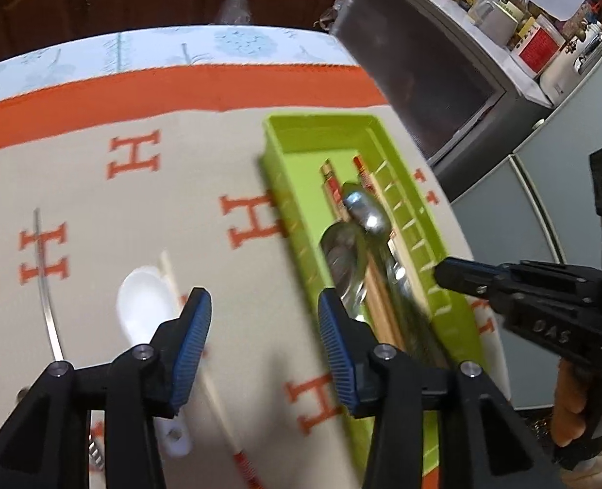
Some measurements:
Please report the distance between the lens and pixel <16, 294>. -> roughly 14.3 centimeters
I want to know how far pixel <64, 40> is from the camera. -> roughly 45.6 centimeters
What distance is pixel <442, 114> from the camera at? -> roughly 57.2 centimeters
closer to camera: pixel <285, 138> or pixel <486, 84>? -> pixel <285, 138>
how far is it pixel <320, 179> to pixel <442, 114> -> roughly 48.9 centimeters
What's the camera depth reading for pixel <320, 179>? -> roughly 26.3 centimeters
